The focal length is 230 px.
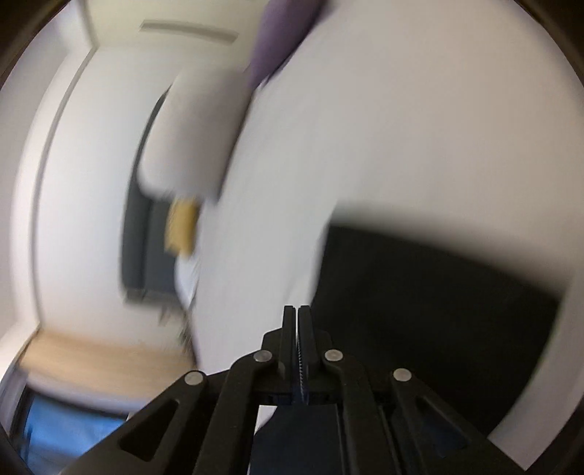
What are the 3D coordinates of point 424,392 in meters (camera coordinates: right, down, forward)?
(0.045, 0.048, 0.055)

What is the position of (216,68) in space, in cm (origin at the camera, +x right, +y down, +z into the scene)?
(-29.9, -72.6, 63.2)

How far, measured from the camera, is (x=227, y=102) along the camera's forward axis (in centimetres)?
66.7

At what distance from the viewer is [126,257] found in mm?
1547

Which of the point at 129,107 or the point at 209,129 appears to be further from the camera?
the point at 129,107

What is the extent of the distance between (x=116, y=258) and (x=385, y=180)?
2167 mm

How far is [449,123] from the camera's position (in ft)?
0.402

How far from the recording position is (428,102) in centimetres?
13.8

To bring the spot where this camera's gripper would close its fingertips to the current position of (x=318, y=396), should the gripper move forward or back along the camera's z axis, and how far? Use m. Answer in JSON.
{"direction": "back", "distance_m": 0.061}

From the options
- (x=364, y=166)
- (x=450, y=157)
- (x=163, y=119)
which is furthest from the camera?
(x=163, y=119)

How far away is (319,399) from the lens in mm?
68

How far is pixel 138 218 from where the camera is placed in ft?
5.014

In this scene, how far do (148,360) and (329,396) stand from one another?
2403mm

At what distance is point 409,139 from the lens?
6.24 inches

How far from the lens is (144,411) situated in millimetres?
45

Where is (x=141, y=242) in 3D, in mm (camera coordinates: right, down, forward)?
(-1258, -76, 1577)

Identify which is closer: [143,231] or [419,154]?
[419,154]

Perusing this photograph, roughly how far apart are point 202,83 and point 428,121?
0.838 meters

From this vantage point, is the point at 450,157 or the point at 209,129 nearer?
the point at 450,157

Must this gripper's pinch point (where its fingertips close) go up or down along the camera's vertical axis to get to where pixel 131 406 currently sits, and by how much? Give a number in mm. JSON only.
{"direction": "down", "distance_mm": 1198}

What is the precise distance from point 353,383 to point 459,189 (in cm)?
14.2

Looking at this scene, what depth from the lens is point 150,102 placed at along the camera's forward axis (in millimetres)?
1387

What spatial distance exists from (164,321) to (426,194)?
7.661ft

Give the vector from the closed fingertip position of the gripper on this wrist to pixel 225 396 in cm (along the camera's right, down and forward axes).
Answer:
(-2.2, 0.9, -7.1)

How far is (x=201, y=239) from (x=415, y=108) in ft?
4.245

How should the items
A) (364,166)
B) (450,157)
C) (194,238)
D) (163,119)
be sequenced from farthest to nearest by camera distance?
1. (194,238)
2. (163,119)
3. (364,166)
4. (450,157)

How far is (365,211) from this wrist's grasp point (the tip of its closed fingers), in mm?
120
